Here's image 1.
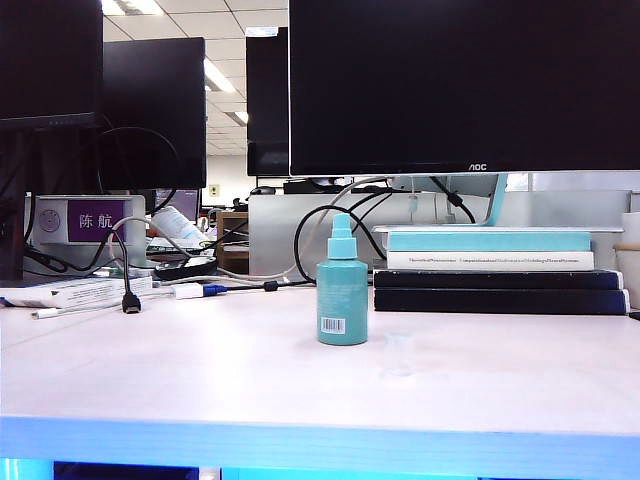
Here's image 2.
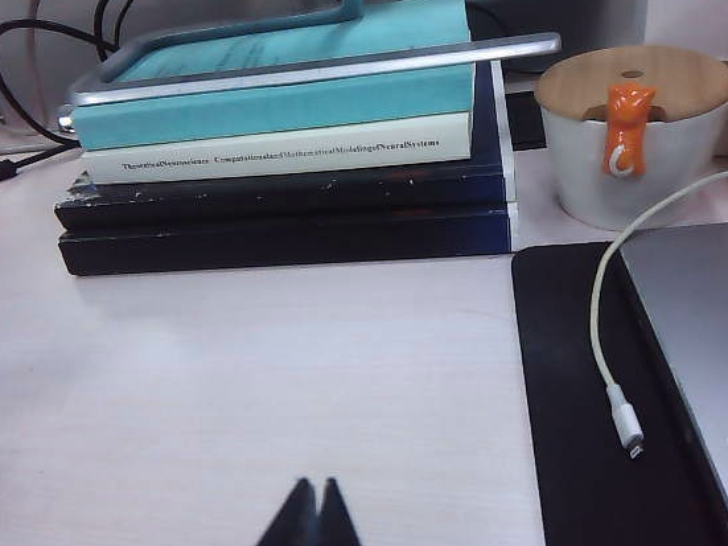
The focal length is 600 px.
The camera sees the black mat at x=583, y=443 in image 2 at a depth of 10 inches.
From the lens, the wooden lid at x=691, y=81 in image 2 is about 13 inches away.
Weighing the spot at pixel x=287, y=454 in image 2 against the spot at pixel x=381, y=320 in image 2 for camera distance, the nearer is the spot at pixel x=287, y=454 in image 2.
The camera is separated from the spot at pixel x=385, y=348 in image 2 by 12 inches.
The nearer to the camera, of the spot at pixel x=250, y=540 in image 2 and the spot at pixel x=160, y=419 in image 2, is the spot at pixel x=250, y=540 in image 2.
